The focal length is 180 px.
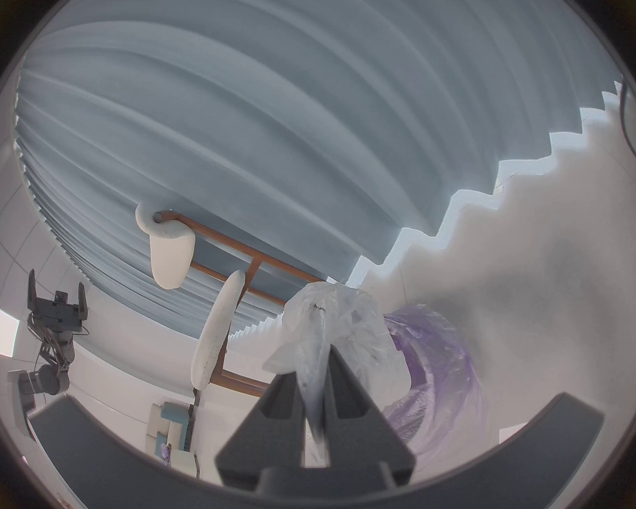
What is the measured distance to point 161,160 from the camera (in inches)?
14.97

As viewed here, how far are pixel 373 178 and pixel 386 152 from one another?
7.4 centimetres

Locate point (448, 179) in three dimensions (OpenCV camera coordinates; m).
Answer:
(0.379, -0.220, 0.428)

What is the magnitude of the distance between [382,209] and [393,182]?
161 mm

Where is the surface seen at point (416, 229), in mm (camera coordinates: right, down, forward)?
(315, -81, 526)

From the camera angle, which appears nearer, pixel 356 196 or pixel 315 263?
pixel 356 196

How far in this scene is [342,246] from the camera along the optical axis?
66.9cm

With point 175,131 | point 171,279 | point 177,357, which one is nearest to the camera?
point 175,131

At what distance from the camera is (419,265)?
1.609 feet

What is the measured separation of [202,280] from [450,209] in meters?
1.104

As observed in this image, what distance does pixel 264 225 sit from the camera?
1.827ft

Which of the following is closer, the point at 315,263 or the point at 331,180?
the point at 331,180

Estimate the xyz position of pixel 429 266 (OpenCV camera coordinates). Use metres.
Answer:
(0.319, 0.033, 0.464)

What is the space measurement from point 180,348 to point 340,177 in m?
3.371

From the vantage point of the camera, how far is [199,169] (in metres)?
0.436

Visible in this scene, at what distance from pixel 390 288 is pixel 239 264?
1.897 ft

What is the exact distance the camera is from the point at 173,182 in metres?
0.420

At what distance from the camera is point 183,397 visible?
1964mm

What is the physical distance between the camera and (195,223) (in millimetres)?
476

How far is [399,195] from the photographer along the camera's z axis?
0.417 metres

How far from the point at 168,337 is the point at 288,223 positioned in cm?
311.7

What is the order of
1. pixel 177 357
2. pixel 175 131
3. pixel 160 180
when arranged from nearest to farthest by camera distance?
pixel 175 131
pixel 160 180
pixel 177 357

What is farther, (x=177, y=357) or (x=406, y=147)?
(x=177, y=357)
